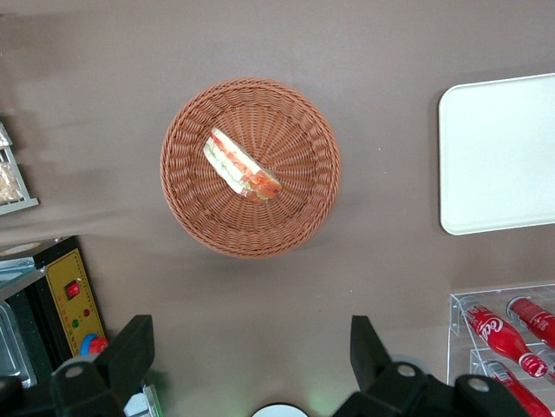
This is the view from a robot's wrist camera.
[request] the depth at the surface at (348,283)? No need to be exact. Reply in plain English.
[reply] 66 cm.
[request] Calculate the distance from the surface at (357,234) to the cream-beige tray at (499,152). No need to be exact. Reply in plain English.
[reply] Roughly 29 cm in a straight line.
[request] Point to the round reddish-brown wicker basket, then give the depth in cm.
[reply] (299,200), 60 cm
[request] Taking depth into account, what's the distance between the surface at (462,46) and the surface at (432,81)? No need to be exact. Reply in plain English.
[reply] It's about 7 cm.
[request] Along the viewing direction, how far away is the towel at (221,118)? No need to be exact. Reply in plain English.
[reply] I can't find the towel in this picture.
